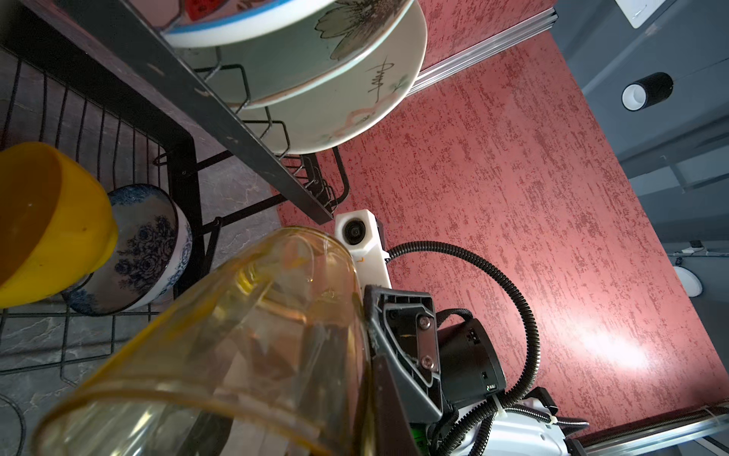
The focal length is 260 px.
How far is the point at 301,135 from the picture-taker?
19.2cm

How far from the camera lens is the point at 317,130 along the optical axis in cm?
19.7

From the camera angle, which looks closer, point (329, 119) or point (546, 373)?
point (329, 119)

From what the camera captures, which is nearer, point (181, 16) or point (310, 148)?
point (181, 16)

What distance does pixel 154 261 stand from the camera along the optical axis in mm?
279

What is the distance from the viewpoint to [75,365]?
22.9cm

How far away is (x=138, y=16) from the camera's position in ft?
0.300

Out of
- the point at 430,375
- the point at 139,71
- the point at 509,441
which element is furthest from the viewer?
the point at 509,441

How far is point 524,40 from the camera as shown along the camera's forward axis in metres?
0.756

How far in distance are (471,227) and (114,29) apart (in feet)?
2.499

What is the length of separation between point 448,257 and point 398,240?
5.97 inches

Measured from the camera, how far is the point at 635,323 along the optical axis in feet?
2.122

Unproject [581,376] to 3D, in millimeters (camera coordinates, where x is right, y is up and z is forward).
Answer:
(562, -358, 656)

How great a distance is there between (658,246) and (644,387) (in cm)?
33.0

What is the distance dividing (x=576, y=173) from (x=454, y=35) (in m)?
0.481

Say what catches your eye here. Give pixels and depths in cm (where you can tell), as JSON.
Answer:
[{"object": "amber tumbler", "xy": [220, 335]}, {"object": "yellow bowl", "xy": [51, 225]}, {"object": "blue bowl", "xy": [150, 249], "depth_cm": 28.2}]

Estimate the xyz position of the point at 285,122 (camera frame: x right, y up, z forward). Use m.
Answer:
(-0.056, 0.072, 0.190)

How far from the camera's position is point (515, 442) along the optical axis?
28.9 cm
